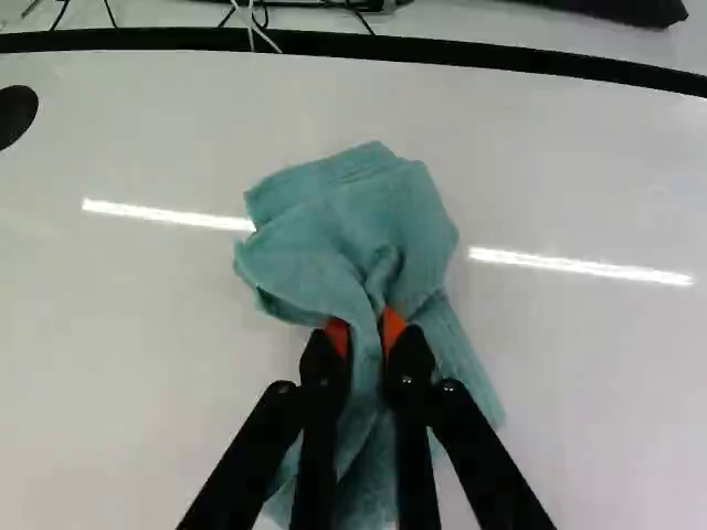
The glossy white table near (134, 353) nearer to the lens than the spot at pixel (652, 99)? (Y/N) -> Y.
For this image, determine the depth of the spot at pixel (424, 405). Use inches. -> Roughly 4.3 inches.
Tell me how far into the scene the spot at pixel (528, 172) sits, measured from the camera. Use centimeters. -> Roughly 23.9 centimeters.
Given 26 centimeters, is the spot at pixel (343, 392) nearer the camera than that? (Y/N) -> Y.
